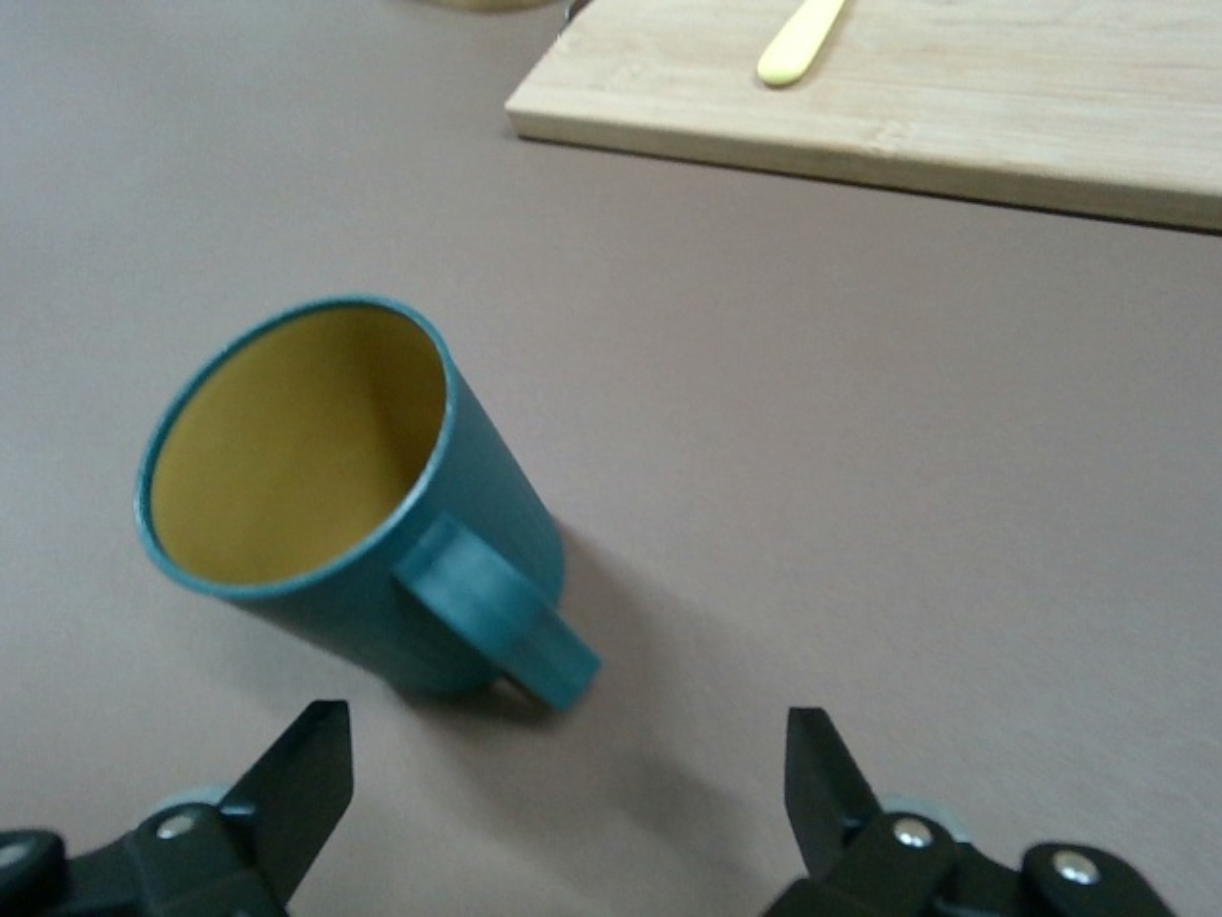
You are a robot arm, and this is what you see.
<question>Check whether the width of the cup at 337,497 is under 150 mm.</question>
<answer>Yes.</answer>
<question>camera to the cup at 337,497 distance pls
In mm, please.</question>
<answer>It's about 228 mm away.</answer>
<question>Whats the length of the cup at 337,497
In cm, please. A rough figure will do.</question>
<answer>Around 12 cm long.</answer>
